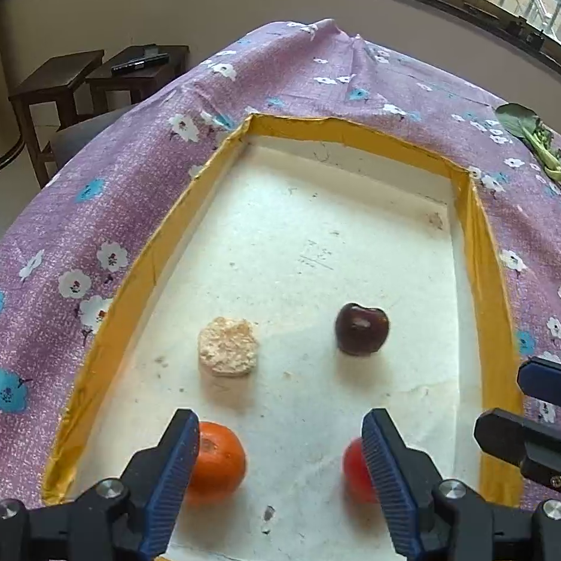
The vertical direction in the picture that takes the rough beige chunk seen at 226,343 to the leafy green vegetable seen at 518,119 is up.
Toward the rough beige chunk, the orange seen at 219,467 must move in the image in this vertical direction: up.
toward the orange seen at 219,467, the camera-relative depth direction for the leafy green vegetable: closer
